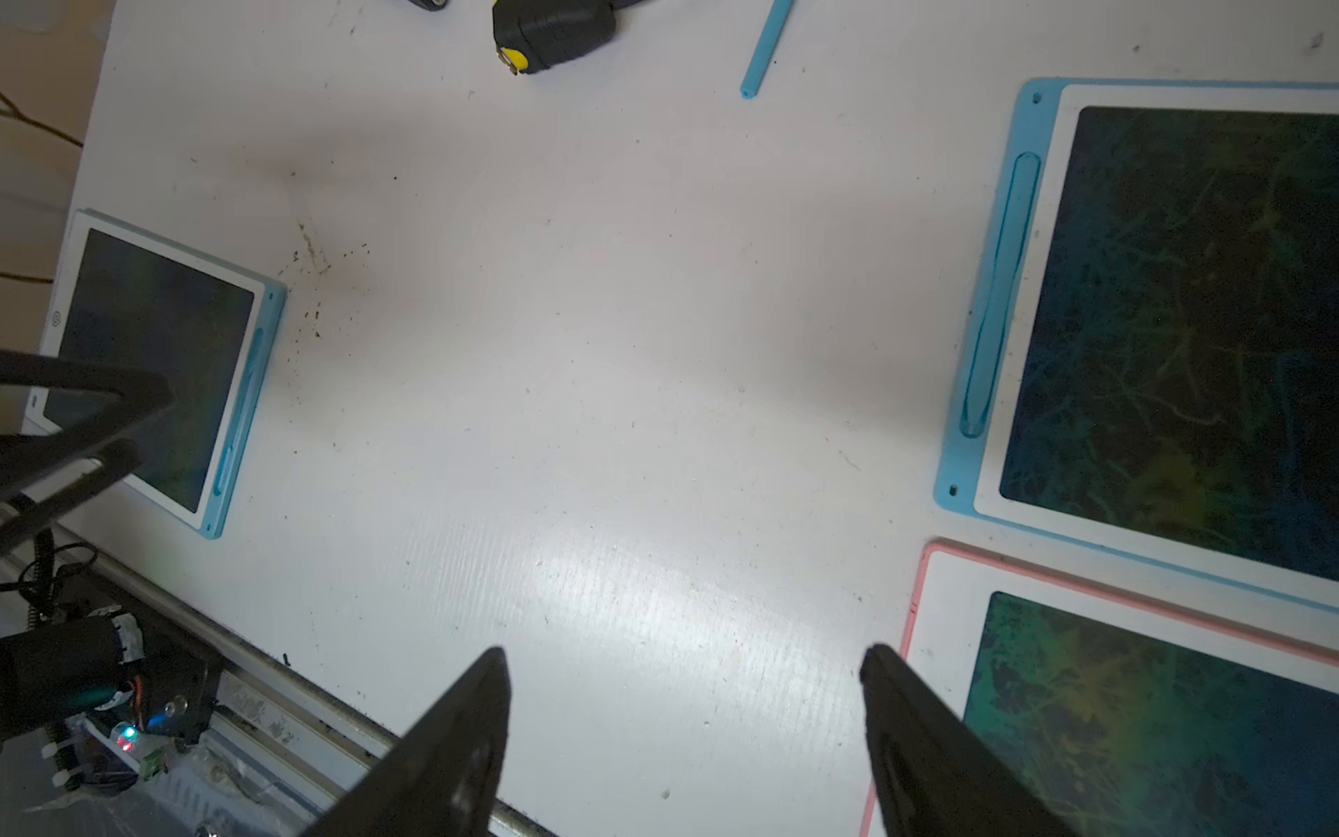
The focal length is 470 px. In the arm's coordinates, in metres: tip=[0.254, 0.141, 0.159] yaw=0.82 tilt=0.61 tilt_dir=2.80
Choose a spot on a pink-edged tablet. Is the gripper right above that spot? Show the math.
Pink-edged tablet: pixel (1123, 724)
Where the gripper would land: (755, 547)
Error right in the image ≈ 0.154 m
Error up in the image ≈ -0.061 m
Image right, in the arm's axes = (cos(yaw), sin(yaw)) = (cos(0.82), sin(0.82)) = (0.682, 0.731)
Image up, in the arm's axes = (-sin(yaw), cos(yaw)) = (-0.731, 0.682)
Move = error right × image right + error up × image up = 0.154 × (0.682, 0.731) + (-0.061) × (-0.731, 0.682) = (0.150, 0.071) m
New position = tip + move = (0.254, 0.141) + (0.150, 0.071) = (0.404, 0.212) m
Length of the move = √(0.150² + 0.071²) = 0.166 m
Lined up (within 0.02 m)? 0.166 ≥ 0.02, so no
